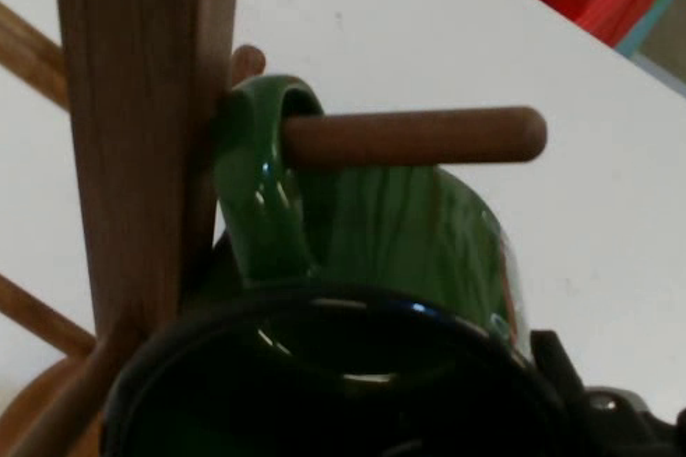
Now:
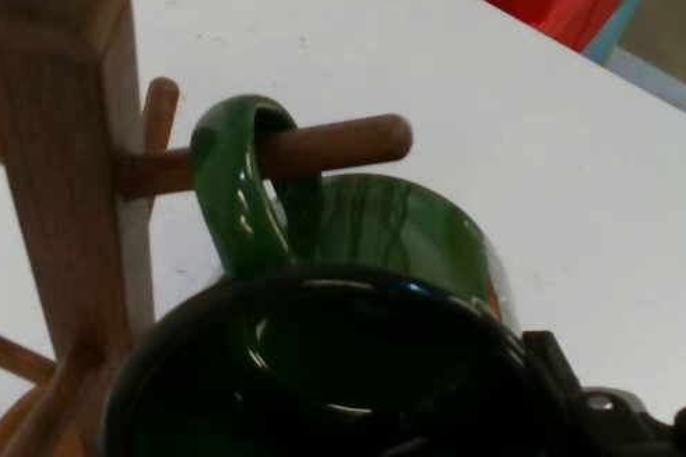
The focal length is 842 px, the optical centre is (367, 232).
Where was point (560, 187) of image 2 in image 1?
[595, 192]
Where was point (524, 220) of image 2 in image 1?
[557, 222]
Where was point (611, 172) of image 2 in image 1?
[647, 180]
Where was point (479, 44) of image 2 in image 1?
[520, 36]
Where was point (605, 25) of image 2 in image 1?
[634, 29]
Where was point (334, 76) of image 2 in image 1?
[370, 57]
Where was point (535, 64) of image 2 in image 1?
[576, 62]
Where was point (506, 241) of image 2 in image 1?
[537, 242]
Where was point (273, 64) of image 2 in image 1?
[307, 40]
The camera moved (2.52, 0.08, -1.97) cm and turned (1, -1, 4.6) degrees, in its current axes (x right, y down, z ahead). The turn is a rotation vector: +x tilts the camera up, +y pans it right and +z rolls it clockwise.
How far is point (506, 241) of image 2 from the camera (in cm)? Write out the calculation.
In image 1: (537, 242)
Lens distortion: small
Without the rotation = (537, 242) rotated by (-1, 1, -4.6) degrees = (553, 242)
Shift in x = 553 - 506 = 47 px
Pixels from centre = 553 - 367 = 186 px
Depth = (focal length * move right - pixels from centre * move ahead) / shift = (842 * 2.52 - 186 * (-1.97)) / 47 = (2121.84 - (-366.42)) / 47 = 2488.26 / 47 = 52.9 cm
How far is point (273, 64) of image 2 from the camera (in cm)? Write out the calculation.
In image 1: (307, 40)
Lens distortion: small
Without the rotation = (307, 40) rotated by (-1, 1, -4.6) degrees = (307, 60)
Shift in x = 307 - 273 = 34 px
Pixels from centre = 307 - 367 = -60 px
Depth = (focal length * move right - pixels from centre * move ahead) / shift = (842 * 2.52 - (-60) * (-1.97)) / 34 = (2121.84 - 118.2) / 34 = 2003.64 / 34 = 58.9 cm
